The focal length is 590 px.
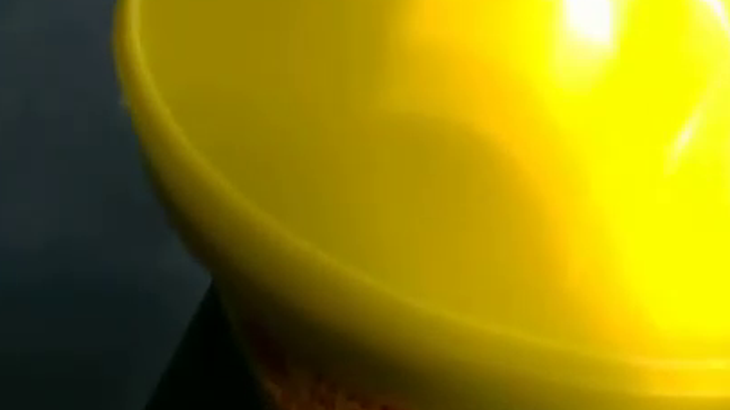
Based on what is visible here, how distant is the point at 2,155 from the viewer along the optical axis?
268 mm

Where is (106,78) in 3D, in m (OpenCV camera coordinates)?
(-0.133, -0.065, 0.305)

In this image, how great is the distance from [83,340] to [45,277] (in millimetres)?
33

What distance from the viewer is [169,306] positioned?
9.54 inches

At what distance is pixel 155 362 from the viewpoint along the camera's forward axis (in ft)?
0.750

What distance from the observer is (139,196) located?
266mm

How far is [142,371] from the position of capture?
0.742 ft

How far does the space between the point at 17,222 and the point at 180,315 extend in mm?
82

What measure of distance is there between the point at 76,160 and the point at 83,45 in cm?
8.0

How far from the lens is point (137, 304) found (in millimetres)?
240

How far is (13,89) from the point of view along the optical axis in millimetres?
291

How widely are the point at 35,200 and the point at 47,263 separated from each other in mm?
33

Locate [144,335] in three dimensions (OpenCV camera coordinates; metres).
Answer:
(-0.088, 0.052, 0.234)

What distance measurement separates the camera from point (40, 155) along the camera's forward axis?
271 millimetres

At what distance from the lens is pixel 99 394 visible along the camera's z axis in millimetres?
218

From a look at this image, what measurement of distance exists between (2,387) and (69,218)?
0.074 meters

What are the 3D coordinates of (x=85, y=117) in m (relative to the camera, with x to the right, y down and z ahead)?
(-0.136, -0.042, 0.287)
